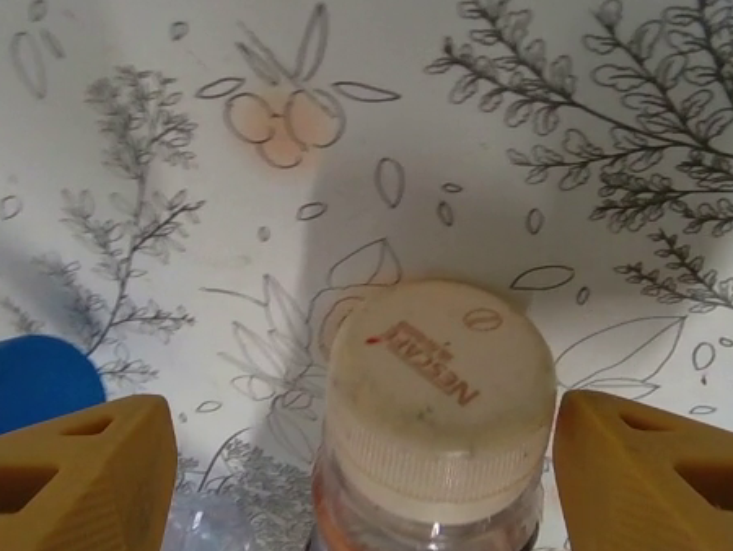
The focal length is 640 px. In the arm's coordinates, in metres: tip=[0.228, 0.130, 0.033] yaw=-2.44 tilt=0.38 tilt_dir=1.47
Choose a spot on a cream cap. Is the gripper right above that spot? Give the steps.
Cream cap: at (442, 375)
Where the gripper would land: (365, 425)
Error right in the picture ≈ 0.009 m
Error up in the picture ≈ 0.014 m
Picture right, in the arm's axes = (cos(yaw), sin(yaw)) = (cos(-2.44), sin(-2.44)) = (-0.764, -0.645)
Picture up, in the arm's axes = (-sin(yaw), cos(yaw)) = (0.645, -0.764)
Move = error right × picture right + error up × picture up = 0.009 × (-0.764, -0.645) + 0.014 × (0.645, -0.764) = (0.002, -0.017) m
Goal = tip + move = (0.228, 0.130) + (0.002, -0.017) = (0.230, 0.113) m
Distance to move = √(0.002² + (-0.017)²) = 0.017 m
Lined up (within 0.02 m)? 0.017 < 0.02, so yes
